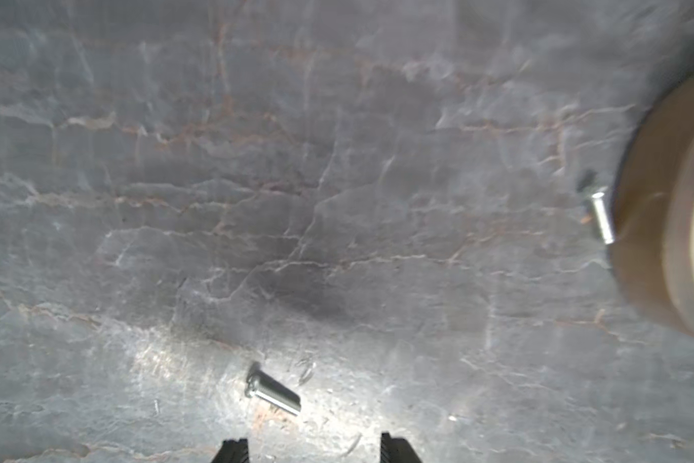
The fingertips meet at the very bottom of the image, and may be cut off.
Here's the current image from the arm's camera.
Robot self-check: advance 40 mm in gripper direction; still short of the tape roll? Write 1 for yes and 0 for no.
1
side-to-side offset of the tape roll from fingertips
Right 121 mm.
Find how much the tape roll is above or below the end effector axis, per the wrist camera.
Up 77 mm.
